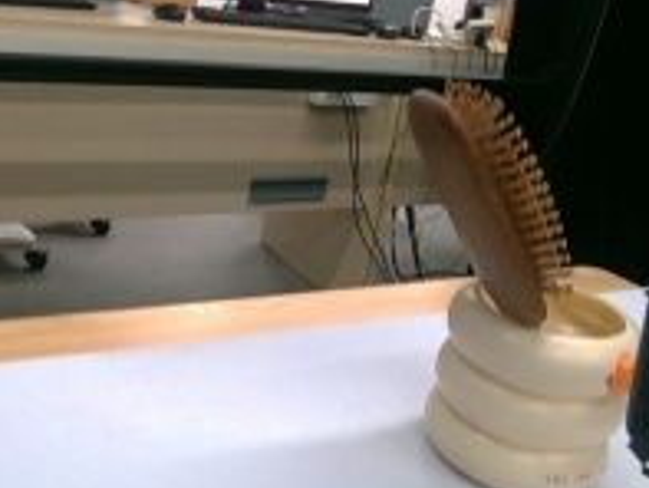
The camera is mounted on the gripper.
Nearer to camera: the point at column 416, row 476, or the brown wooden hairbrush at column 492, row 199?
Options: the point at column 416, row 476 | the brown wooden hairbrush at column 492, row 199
the brown wooden hairbrush at column 492, row 199
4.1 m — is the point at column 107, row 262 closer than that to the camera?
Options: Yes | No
Yes
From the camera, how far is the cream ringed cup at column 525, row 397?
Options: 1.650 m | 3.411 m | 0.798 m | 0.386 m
0.386 m
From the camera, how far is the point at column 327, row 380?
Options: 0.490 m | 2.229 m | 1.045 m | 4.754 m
0.490 m
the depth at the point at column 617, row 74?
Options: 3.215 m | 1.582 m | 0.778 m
1.582 m
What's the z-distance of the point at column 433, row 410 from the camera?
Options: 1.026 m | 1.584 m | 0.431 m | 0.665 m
0.431 m
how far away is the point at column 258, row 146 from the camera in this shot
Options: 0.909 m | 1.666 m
1.666 m
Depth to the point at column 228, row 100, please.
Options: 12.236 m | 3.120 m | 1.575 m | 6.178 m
1.575 m
